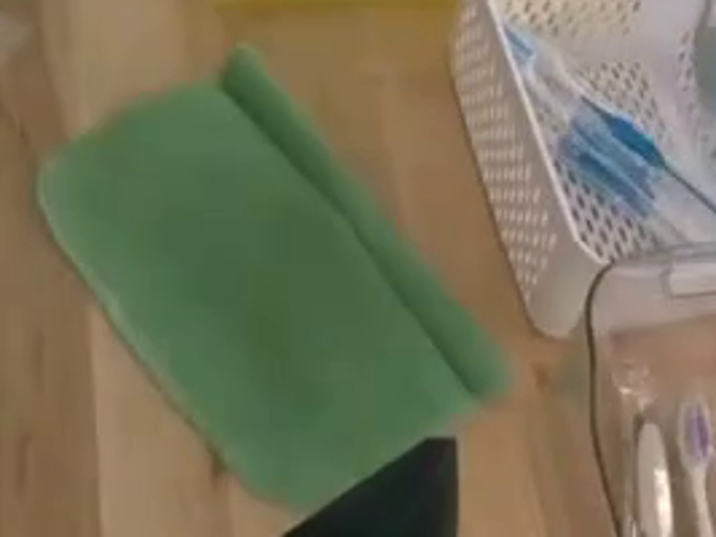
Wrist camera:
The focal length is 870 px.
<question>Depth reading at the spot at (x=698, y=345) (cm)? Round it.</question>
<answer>Around 40 centimetres.</answer>
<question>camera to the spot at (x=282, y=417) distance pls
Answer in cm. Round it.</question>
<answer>Around 36 centimetres.</answer>
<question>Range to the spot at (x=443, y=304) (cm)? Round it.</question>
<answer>Around 38 centimetres.</answer>
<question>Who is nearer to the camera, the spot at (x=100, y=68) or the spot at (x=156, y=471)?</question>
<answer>The spot at (x=156, y=471).</answer>
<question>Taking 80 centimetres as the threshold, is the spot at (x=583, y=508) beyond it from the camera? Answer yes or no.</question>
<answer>No.</answer>
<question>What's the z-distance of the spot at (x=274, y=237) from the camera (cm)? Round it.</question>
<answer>Around 39 centimetres.</answer>
